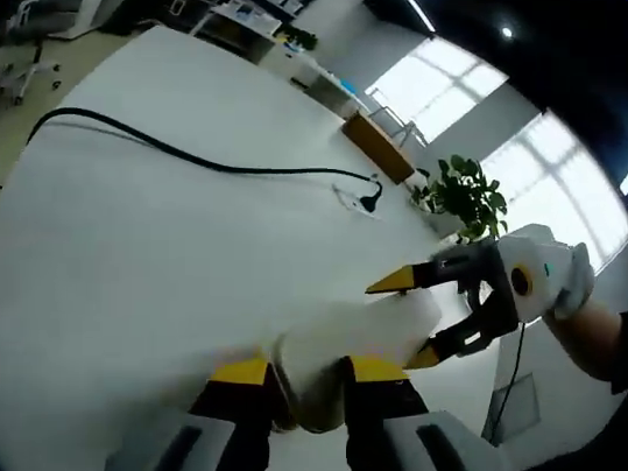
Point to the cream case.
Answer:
(345, 343)

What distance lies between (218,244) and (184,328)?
3.13 inches

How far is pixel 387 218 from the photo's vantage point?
1.798ft

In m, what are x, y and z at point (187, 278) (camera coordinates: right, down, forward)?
(-0.091, 0.030, 0.158)

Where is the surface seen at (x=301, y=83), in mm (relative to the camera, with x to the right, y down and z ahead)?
(-252, -2835, 3961)

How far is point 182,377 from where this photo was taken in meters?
0.11

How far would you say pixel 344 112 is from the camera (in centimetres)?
293.2

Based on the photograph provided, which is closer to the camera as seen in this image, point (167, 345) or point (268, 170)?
point (167, 345)

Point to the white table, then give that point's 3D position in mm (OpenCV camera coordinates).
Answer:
[129, 257], at (-126, 13, 133)

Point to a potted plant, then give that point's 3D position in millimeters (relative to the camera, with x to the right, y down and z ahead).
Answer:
[466, 197], at (581, -151, 804)

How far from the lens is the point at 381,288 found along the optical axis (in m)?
0.21

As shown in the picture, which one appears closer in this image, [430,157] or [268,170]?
[268,170]

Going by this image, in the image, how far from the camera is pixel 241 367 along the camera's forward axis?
0.09 metres

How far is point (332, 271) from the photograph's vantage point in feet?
0.93

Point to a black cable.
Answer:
(188, 157)

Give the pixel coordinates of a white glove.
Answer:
(576, 283)

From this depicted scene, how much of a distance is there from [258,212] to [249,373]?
0.19m

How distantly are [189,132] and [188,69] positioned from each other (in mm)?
233

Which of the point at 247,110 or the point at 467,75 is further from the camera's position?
the point at 467,75

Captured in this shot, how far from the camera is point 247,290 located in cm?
18.9

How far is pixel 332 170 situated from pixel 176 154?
0.746 feet

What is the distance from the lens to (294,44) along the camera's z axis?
241.1cm
